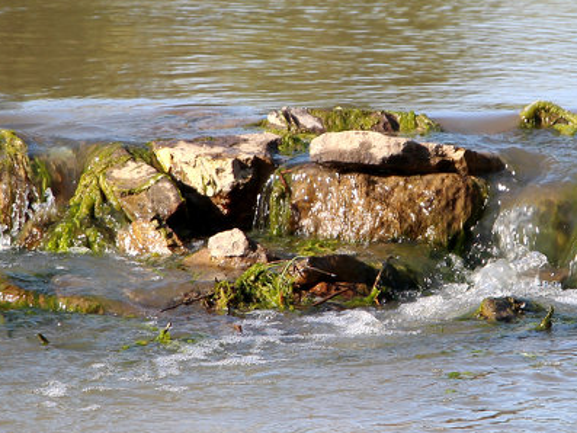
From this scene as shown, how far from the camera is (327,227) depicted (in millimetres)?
17521

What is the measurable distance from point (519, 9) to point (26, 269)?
849 cm

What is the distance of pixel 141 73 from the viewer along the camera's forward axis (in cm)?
2183

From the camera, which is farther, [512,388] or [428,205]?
[428,205]

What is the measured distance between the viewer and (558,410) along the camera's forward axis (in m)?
13.3

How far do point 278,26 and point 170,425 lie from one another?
1104 cm

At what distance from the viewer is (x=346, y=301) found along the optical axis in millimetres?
15954

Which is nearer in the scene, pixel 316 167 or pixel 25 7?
pixel 316 167

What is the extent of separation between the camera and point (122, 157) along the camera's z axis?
1778 centimetres

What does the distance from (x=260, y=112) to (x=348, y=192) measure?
2.40 meters

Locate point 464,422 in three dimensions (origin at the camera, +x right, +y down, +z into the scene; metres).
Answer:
(0.63, 0.73, 13.05)

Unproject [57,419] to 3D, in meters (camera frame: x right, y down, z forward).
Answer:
(-0.84, 0.73, 13.29)

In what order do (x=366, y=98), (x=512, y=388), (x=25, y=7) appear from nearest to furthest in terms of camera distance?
(x=512, y=388), (x=366, y=98), (x=25, y=7)

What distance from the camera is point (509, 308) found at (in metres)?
15.6

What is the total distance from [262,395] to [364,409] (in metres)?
0.51

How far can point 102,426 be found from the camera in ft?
43.0

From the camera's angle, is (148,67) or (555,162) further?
(148,67)

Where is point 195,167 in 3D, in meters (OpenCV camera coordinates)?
(-0.45, -0.24, 17.64)

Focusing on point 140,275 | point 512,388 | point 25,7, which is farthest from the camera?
point 25,7

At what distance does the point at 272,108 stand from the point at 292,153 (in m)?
1.79

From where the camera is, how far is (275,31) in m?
23.7

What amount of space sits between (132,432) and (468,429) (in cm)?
119

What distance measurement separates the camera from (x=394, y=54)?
889 inches
